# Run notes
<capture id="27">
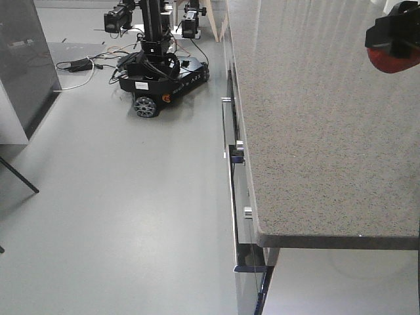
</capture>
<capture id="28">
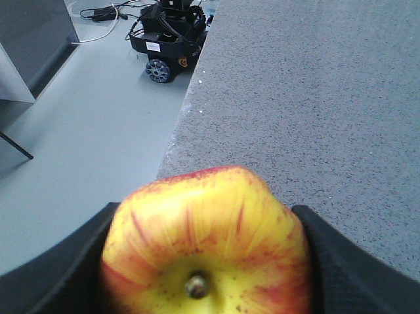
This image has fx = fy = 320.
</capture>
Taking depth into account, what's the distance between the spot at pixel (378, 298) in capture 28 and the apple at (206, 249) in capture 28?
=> Approximately 4.1 cm.
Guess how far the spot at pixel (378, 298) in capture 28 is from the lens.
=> About 6.3 cm from the camera.
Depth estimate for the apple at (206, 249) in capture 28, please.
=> About 8.7 cm from the camera.
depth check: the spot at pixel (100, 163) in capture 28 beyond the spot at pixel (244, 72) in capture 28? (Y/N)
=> Y
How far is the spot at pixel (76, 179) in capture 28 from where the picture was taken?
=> Depth: 155.6 cm.
